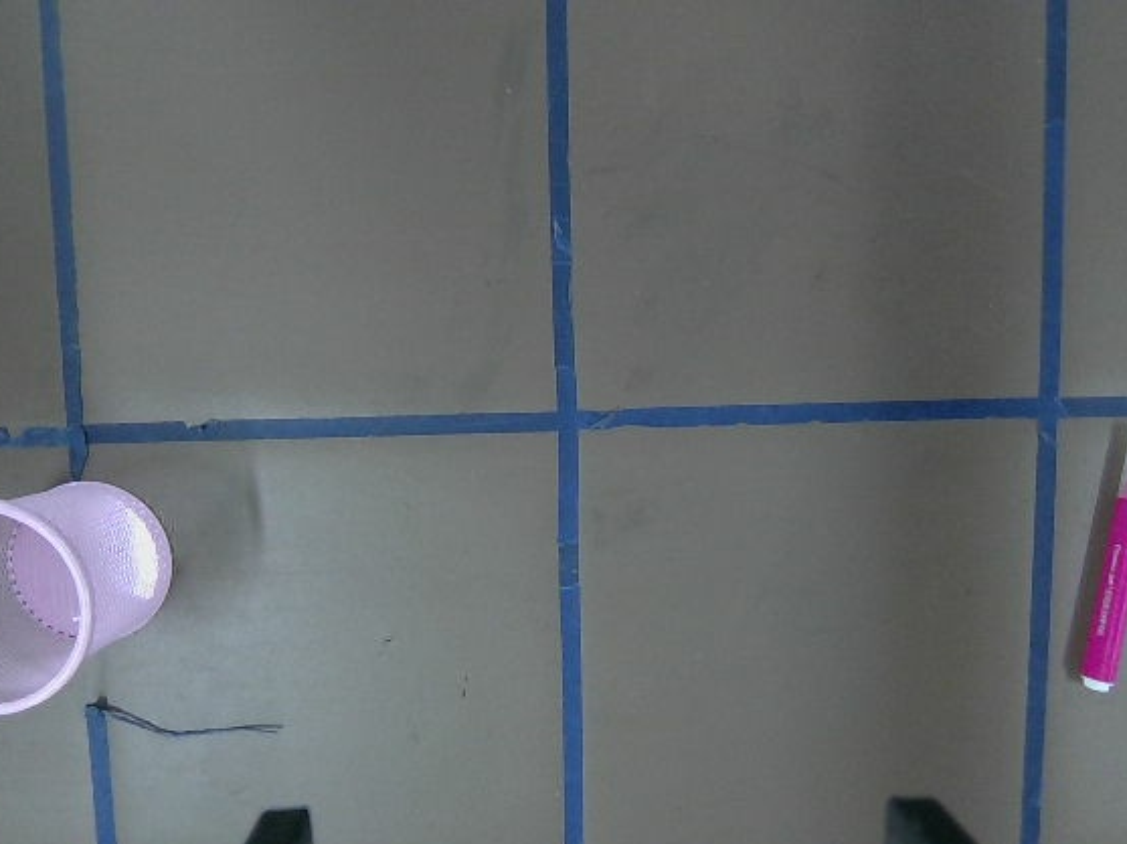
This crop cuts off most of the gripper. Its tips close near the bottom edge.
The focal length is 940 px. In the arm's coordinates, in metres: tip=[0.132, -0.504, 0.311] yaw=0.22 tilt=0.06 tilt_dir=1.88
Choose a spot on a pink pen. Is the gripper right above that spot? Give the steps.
Pink pen: pixel (1111, 587)
Where the gripper would land: (557, 573)
Gap right in the image ≈ 0.276 m
Gap up in the image ≈ -0.012 m
Image right, in the arm's axes = (cos(yaw), sin(yaw)) = (cos(0.22), sin(0.22)) = (0.976, 0.218)
Image up, in the arm's axes = (-sin(yaw), cos(yaw)) = (-0.218, 0.976)
Move = gap right · image right + gap up · image up = 0.276 · (0.976, 0.218) + (-0.012) · (-0.218, 0.976) = (0.272, 0.048) m
Target = tip + move = (0.132, -0.504) + (0.272, 0.048) = (0.404, -0.456) m
Length of the move = √(0.272² + 0.048²) = 0.276 m
Lined up (within 0.02 m)? 0.276 ≥ 0.02, so no
